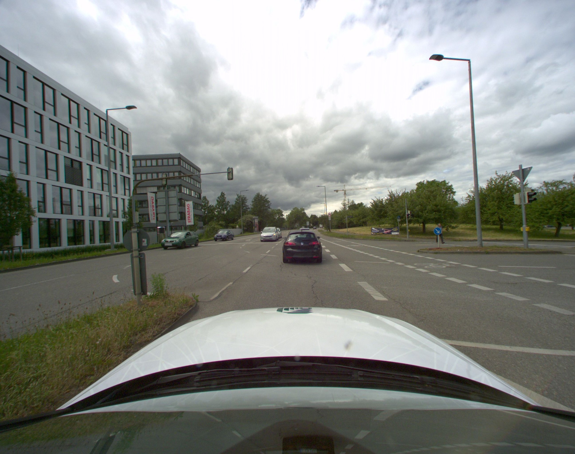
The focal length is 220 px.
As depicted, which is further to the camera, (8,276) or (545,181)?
(545,181)

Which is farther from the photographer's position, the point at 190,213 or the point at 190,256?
the point at 190,213

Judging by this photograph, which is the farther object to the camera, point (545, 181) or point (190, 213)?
point (190, 213)

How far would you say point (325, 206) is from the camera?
1845 inches

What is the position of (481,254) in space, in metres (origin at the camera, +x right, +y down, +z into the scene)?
(9.36, 1.40, 10.59)

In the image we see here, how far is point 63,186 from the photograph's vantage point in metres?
23.8

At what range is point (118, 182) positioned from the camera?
31.9 meters

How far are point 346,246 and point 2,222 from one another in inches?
946

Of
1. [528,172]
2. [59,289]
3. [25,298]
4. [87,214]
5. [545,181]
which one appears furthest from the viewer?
[87,214]

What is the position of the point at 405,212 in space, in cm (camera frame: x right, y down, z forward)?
(1410, -162, 2666)

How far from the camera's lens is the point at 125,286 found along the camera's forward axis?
6.18m

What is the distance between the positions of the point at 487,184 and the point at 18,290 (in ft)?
143

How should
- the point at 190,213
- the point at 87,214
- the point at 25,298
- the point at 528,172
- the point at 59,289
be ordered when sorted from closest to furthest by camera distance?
the point at 25,298
the point at 59,289
the point at 528,172
the point at 87,214
the point at 190,213

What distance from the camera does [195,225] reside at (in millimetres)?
39829

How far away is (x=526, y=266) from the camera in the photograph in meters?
7.39

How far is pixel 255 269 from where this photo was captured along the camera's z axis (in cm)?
824

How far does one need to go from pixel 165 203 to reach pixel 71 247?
12.8 metres

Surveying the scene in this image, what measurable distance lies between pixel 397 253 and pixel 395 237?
1701 cm

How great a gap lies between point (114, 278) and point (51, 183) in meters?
25.4

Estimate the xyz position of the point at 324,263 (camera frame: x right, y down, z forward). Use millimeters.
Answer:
(1452, 1602, 9362)

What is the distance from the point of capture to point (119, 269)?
29.8 ft

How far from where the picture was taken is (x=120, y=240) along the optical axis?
31.6m

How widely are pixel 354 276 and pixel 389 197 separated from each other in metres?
33.1
